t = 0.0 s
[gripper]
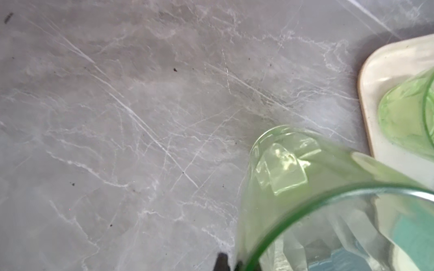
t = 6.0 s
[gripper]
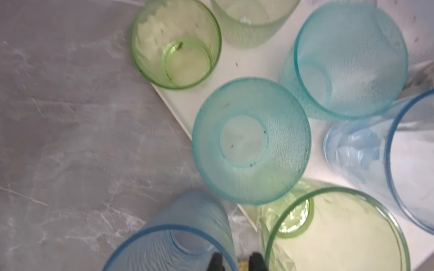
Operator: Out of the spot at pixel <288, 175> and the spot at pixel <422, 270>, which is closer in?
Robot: The spot at pixel <288, 175>.
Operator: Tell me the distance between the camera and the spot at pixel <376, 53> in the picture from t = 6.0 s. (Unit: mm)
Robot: 177 mm.
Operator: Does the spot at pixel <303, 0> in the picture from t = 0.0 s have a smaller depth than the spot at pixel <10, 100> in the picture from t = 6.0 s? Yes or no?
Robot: Yes.
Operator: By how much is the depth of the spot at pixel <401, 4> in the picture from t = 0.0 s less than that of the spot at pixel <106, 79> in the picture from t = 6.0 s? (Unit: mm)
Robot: 70 mm.
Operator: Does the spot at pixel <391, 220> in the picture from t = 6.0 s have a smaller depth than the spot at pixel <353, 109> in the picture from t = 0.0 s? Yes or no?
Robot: Yes.
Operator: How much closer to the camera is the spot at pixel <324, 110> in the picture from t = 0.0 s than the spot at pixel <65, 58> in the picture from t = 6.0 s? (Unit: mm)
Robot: 60 mm.
